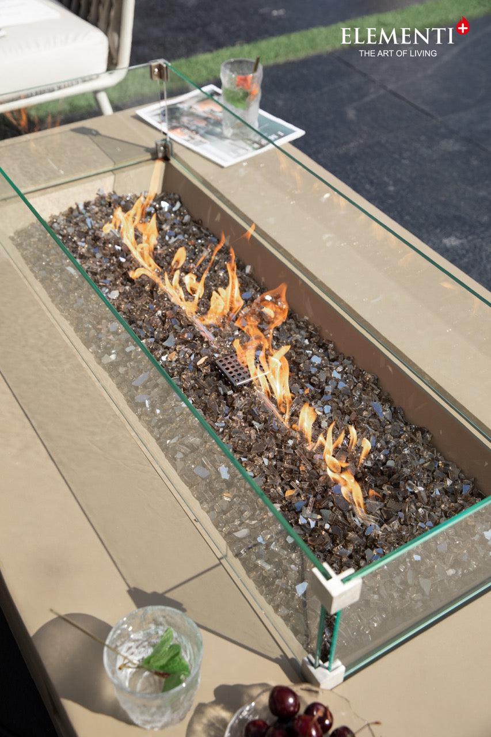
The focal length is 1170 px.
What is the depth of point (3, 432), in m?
1.218
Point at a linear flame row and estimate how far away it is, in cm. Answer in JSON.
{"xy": [252, 329], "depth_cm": 138.9}
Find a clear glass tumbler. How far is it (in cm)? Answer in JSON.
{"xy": [144, 682], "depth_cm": 98.4}
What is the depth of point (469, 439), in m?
1.190
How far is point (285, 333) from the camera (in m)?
1.381
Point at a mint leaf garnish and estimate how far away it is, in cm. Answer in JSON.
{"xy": [167, 661], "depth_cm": 96.7}
